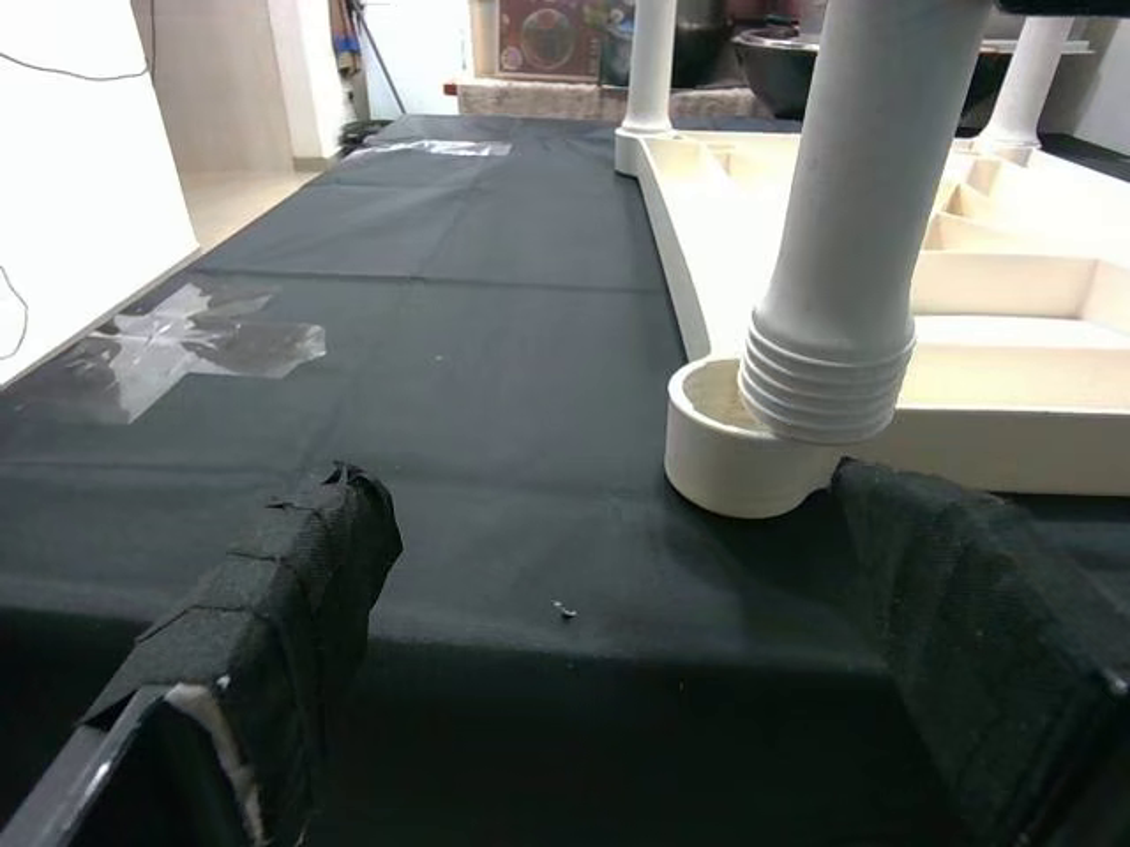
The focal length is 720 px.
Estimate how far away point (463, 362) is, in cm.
33.8
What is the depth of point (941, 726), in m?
0.08
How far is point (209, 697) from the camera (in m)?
0.06
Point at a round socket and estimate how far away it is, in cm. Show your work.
Pixel: (742, 463)
Opposite edges: (669, 396), (802, 500)
Size in the image = √((802 − 669)² + (500 − 396)²) = 169 px
True size ≈ 5.4 cm
Depth = focal length × true size / size in the image = 720 × 5.4 / 169 = 23.0 cm
